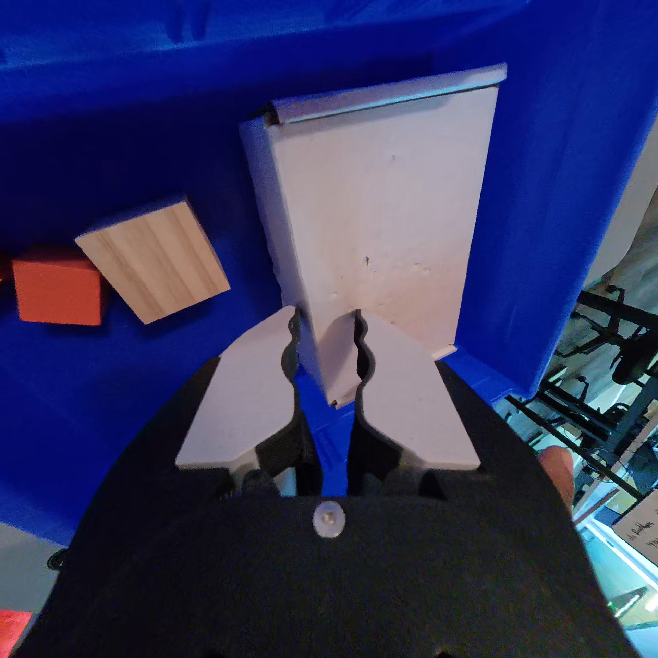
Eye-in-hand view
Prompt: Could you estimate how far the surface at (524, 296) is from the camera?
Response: about 6.6 inches

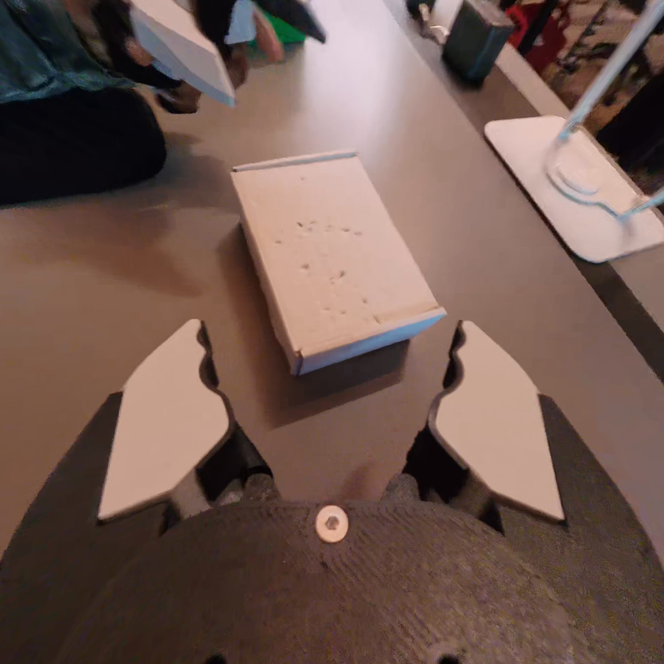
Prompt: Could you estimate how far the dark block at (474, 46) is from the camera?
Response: about 14.9 inches

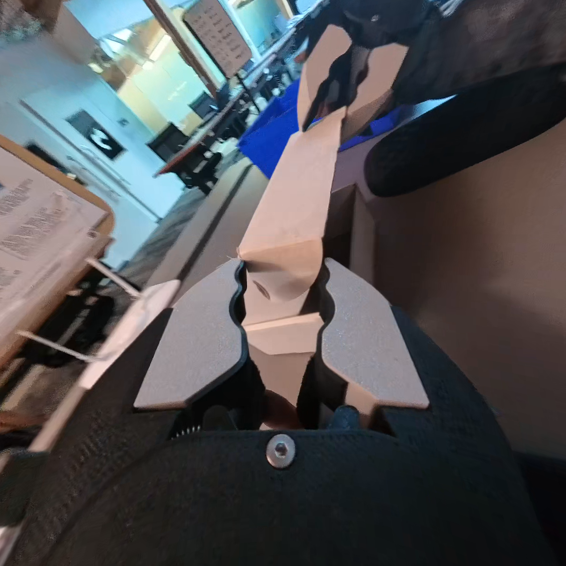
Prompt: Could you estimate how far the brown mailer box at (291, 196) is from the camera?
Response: about 5.6 inches

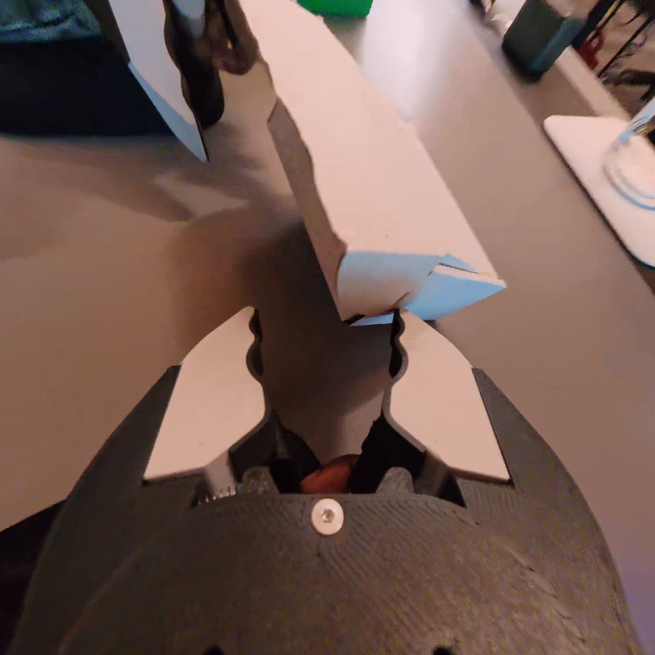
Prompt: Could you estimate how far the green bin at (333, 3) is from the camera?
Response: about 13.1 inches

